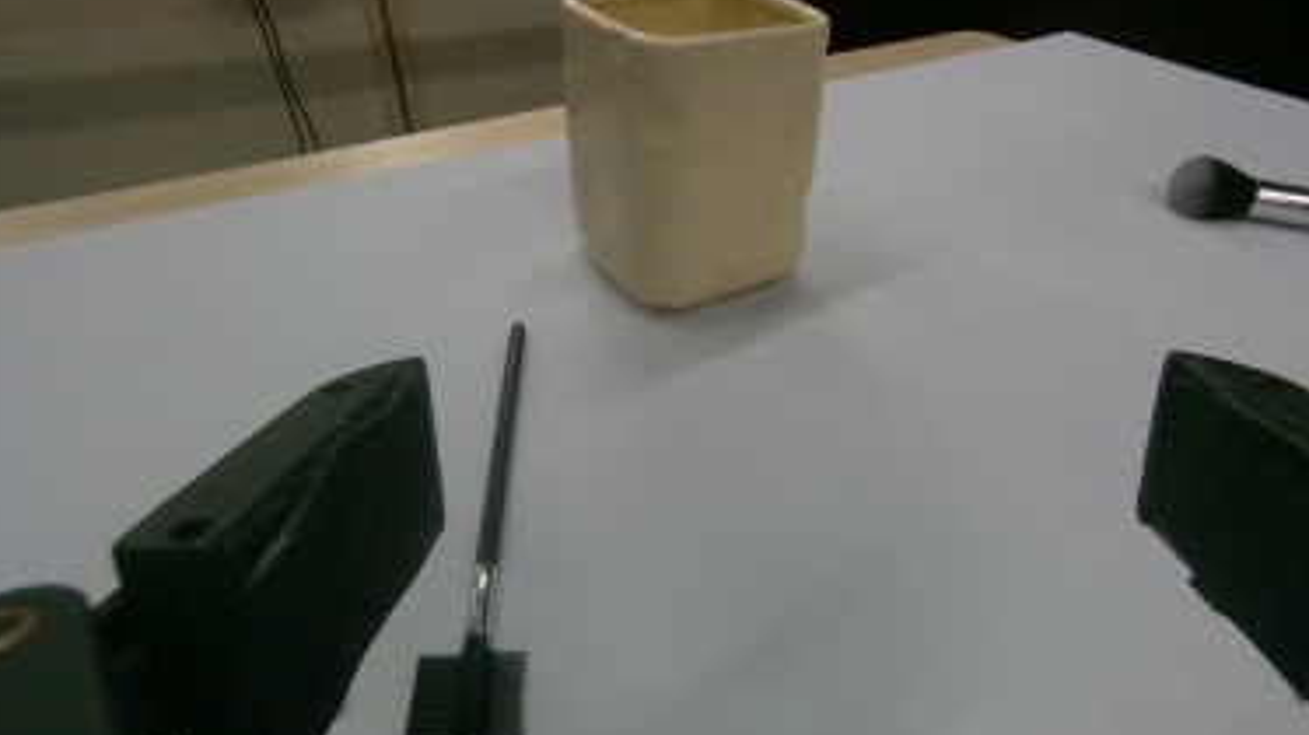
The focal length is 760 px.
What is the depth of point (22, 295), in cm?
30.2
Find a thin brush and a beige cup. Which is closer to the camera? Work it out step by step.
Thin brush: pixel (453, 698), depth ~ 17.7 cm
Beige cup: pixel (691, 50), depth ~ 24.0 cm
Compare the depths: 17.7 < 24.0
Answer: thin brush
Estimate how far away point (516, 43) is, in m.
1.511
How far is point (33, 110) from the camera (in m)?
1.085
